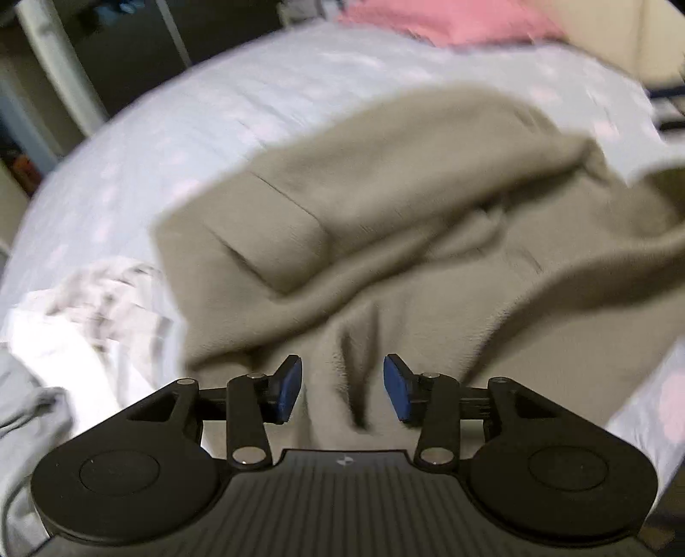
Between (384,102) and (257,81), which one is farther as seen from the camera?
(257,81)

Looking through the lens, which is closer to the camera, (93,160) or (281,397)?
(281,397)

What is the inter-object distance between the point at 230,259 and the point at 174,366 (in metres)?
0.122

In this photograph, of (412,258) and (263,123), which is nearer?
(412,258)

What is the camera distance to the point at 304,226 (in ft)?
0.716

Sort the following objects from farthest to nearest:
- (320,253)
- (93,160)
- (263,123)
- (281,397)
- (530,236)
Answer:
(93,160) > (263,123) > (530,236) > (320,253) > (281,397)

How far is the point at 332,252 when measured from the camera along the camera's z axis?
23.0 cm

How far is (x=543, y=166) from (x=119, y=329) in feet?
1.555

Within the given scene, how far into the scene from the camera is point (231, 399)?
0.083 m

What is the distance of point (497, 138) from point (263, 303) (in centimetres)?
26.2

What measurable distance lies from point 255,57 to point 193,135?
57.5 cm

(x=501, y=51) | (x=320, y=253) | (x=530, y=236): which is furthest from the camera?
(x=501, y=51)

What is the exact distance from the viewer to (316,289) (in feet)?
0.766

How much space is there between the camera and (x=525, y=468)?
0.050m

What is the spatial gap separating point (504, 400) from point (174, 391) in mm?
98

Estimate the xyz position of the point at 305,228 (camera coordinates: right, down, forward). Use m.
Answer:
(-0.029, -0.039, 0.218)

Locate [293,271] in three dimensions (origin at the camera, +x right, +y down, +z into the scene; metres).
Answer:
(-0.037, -0.009, 0.220)

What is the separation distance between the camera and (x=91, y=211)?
0.504 metres

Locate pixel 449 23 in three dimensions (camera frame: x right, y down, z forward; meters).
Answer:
(0.290, -0.733, 0.640)

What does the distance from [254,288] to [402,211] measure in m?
0.124

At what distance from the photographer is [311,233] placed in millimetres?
218

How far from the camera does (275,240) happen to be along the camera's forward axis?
0.704ft

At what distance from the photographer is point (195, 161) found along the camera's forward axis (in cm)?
48.2
